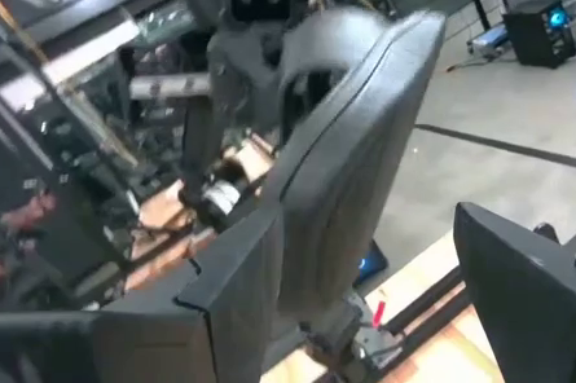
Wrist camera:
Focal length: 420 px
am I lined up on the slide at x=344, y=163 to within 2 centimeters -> Yes.
